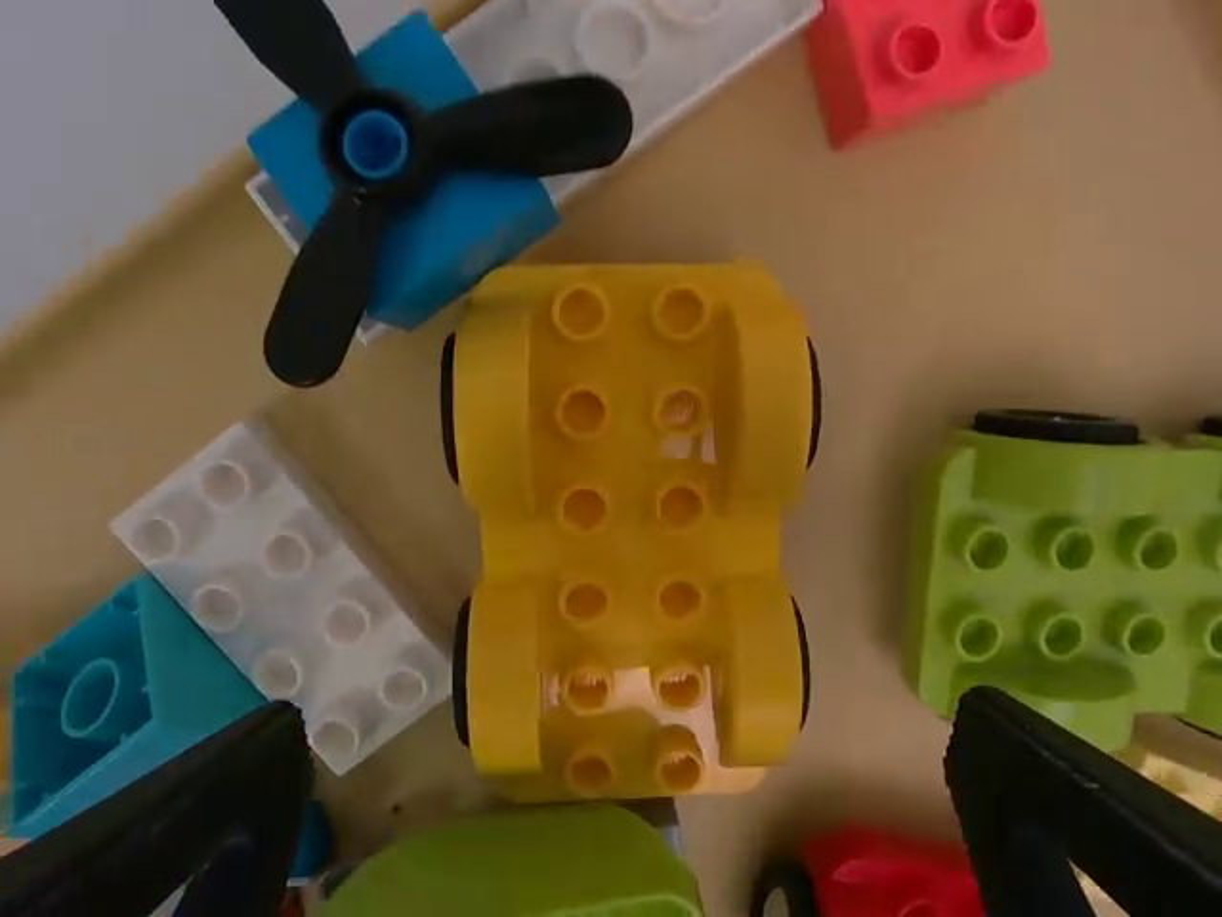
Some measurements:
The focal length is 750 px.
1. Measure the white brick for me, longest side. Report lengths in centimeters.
around 6.5 cm
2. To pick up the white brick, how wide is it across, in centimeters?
roughly 3.2 cm
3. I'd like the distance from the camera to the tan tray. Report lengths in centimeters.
About 14.9 cm.
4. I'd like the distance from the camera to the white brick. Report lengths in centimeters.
Maybe 13.9 cm.
